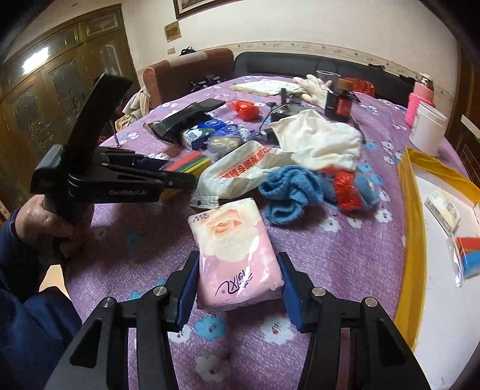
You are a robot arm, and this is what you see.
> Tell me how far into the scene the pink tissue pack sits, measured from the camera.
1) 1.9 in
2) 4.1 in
2
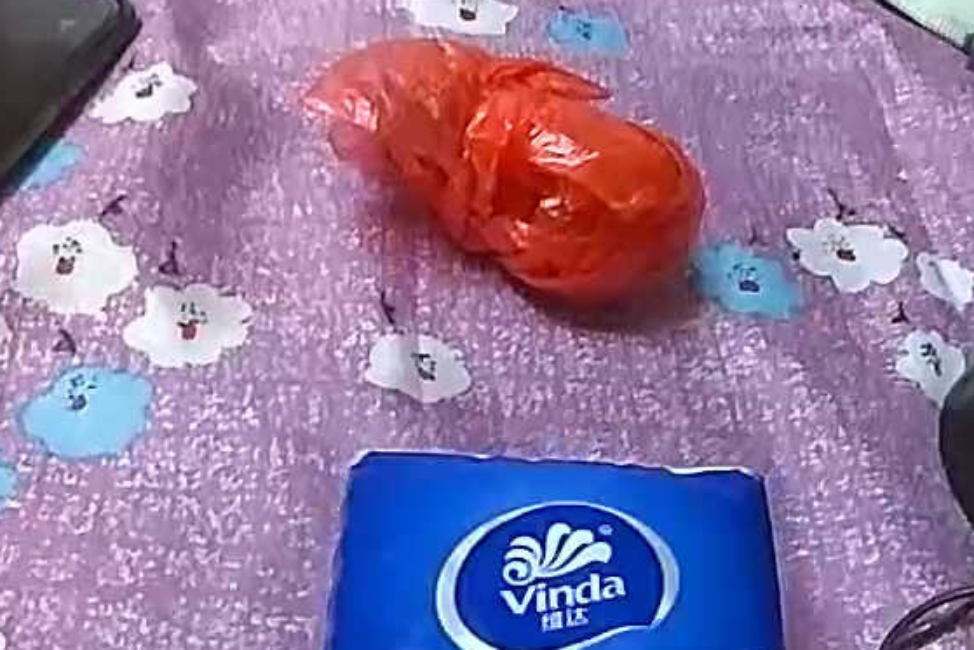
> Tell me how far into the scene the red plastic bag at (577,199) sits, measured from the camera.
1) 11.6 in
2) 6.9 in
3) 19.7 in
2
